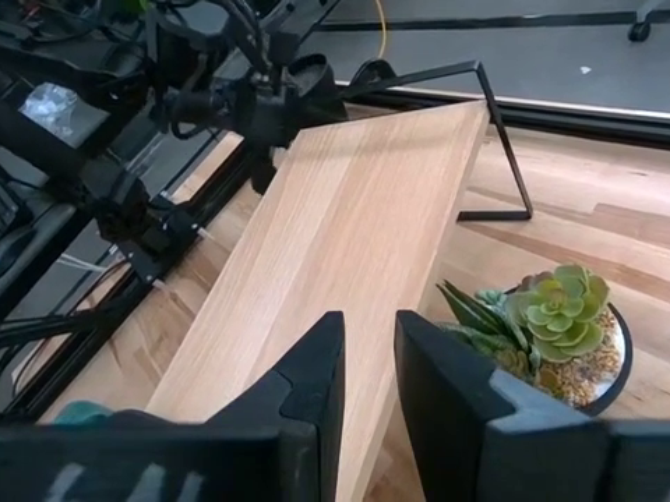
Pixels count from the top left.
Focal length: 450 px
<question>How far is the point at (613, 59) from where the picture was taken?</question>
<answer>170.4 cm.</answer>
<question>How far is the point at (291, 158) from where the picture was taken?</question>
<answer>45.4 cm.</answer>
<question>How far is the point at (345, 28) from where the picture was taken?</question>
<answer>322.1 cm.</answer>
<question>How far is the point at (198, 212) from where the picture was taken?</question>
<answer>77.0 cm.</answer>
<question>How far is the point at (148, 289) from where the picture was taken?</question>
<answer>74.2 cm.</answer>
